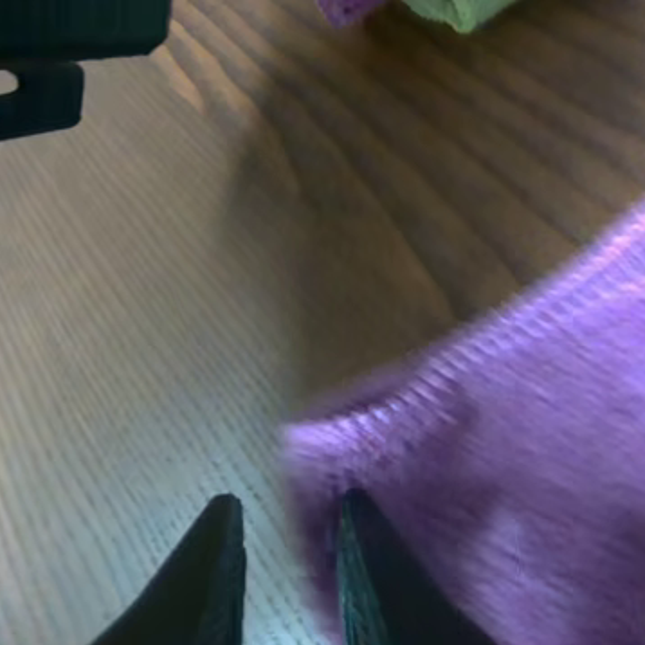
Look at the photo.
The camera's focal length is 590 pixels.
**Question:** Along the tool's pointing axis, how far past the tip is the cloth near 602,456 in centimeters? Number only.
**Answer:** 3.7

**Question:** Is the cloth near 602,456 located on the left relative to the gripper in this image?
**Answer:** no

